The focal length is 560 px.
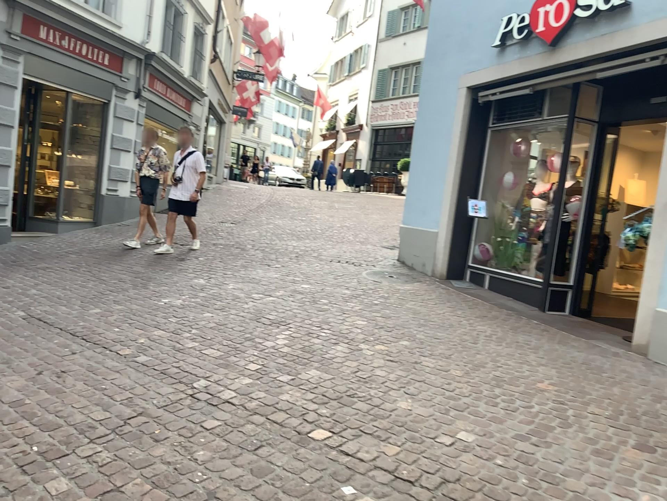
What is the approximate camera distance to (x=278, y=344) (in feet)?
13.5

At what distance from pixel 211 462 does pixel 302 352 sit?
1.57 meters

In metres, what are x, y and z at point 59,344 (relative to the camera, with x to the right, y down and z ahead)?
(-1.90, 0.66, 3.95)

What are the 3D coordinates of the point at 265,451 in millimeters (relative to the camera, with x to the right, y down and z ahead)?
(-287, 921, 2557)

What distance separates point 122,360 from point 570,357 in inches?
128

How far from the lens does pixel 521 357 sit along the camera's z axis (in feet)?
13.6

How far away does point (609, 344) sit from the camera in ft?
15.5

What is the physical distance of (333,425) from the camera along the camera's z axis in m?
2.84

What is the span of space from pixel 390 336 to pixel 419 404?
133cm

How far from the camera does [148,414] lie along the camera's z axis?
2.89 metres

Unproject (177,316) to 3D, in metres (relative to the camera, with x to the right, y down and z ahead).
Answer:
(-1.31, 0.56, 4.82)

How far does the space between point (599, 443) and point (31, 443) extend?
273 cm

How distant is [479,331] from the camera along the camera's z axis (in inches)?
189

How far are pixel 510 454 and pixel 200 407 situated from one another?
5.24 feet

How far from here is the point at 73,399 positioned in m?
3.05

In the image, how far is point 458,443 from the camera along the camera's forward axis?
2703mm

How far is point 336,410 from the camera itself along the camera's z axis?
3033 millimetres
